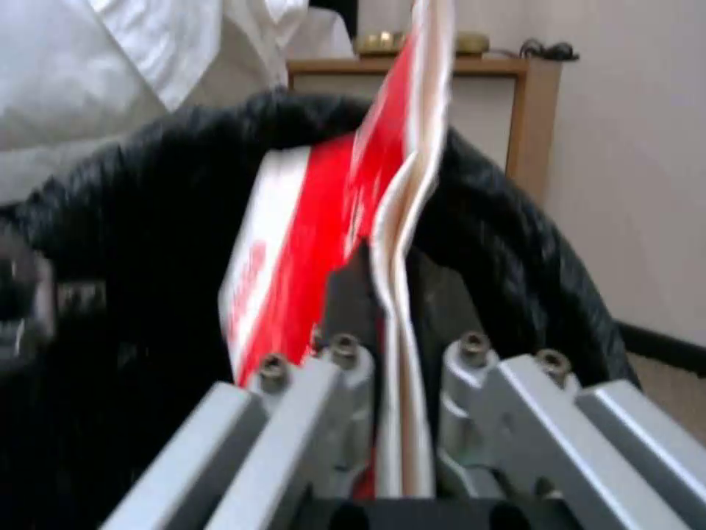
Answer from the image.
Input: If I'm looking through this camera, how far away is the spot at pixel [496, 23]?
Output: 770 millimetres
Input: Estimate the distance between the camera and the spot at pixel [496, 138].
Output: 448 millimetres
Input: Give the depth of the spot at pixel [242, 47] relative to the camera.
Output: 475 millimetres
Input: Using depth, how far is the spot at pixel [551, 157] from the spot at pixel [187, 87]?
Output: 705 millimetres
Input: What distance separates the spot at pixel [496, 138] from the spot at pixel [242, 47]?
Output: 343 millimetres
Input: Taking 2000 millimetres as the threshold, is the spot at pixel [551, 157] beyond it from the camera? Yes or no?
Output: no
Input: Depth estimate for the spot at pixel [187, 87], please.
Output: 440 millimetres
